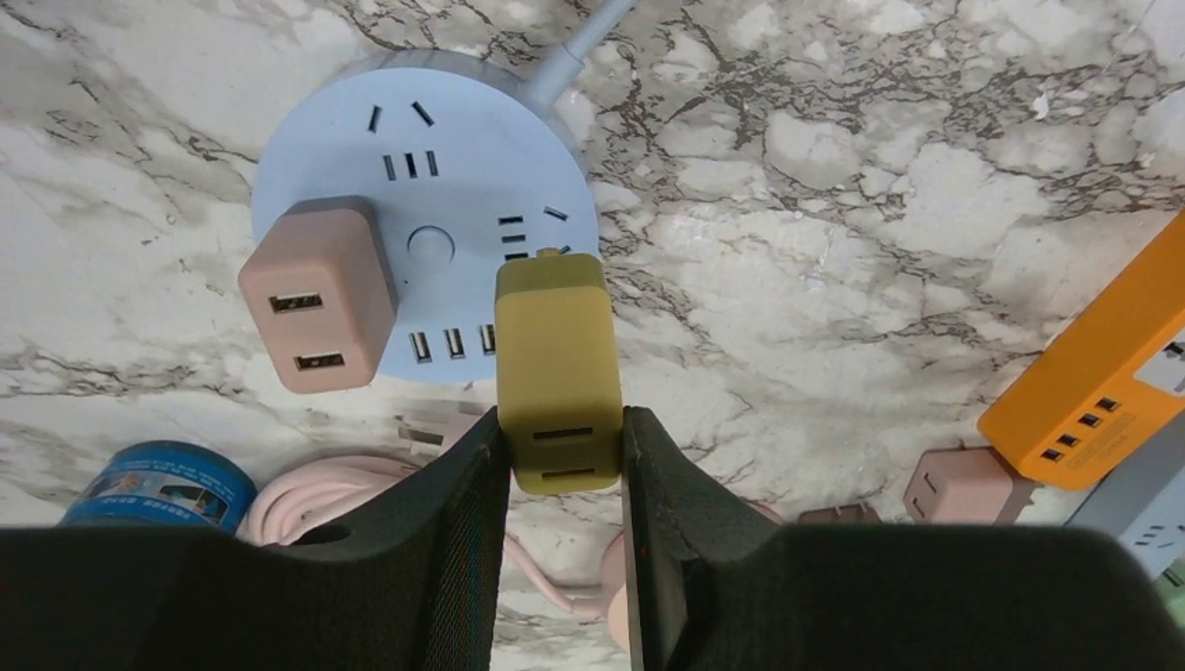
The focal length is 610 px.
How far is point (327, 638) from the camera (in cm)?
5.4
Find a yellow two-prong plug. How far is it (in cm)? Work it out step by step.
Position in the image: (554, 311)
Endpoints: (553, 250), (563, 492)
Size in pixels = √((563 − 553)² + (492 − 250)²) = 242 px
Actual size ≈ 5.7 cm
Distance = focal length × actual size / size in pixels = 610 × 5.7 / 242 = 14.4 cm
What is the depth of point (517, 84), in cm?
18.2
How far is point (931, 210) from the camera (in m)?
0.234
